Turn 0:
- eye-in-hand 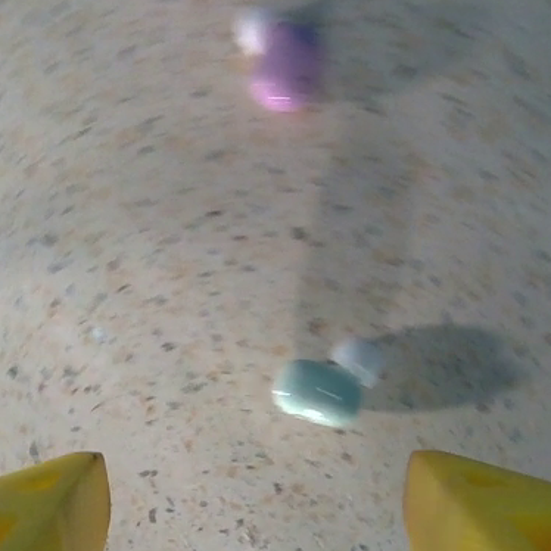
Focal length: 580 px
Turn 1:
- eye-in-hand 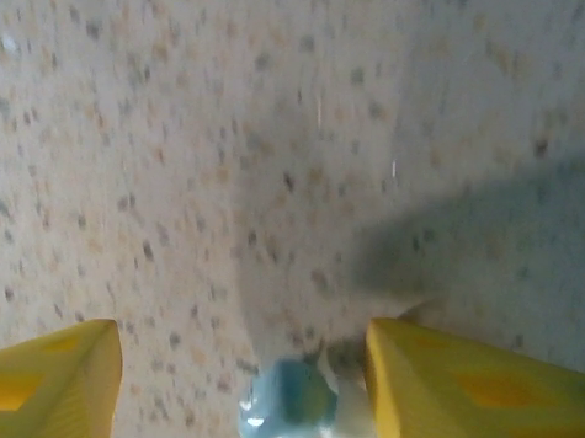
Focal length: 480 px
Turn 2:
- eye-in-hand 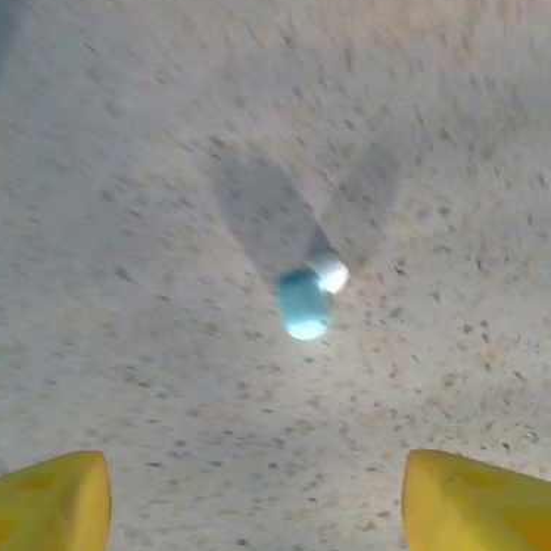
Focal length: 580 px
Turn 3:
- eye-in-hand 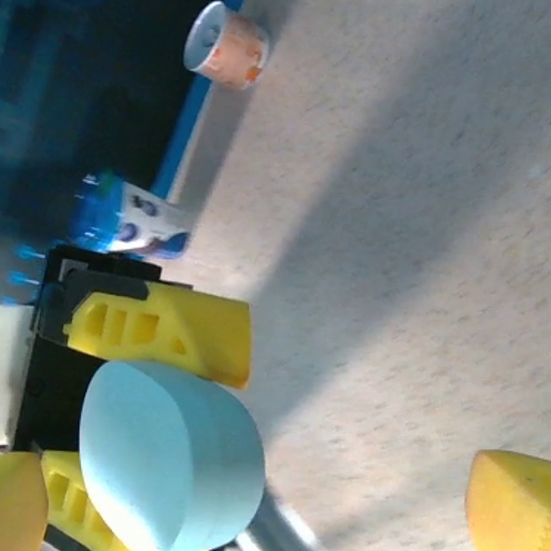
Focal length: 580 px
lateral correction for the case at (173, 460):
left
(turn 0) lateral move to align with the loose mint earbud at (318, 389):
1.5 cm right
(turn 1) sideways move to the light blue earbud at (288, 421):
0.9 cm right
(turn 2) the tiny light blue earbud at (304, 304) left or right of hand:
right
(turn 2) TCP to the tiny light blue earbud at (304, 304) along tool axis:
8.1 cm
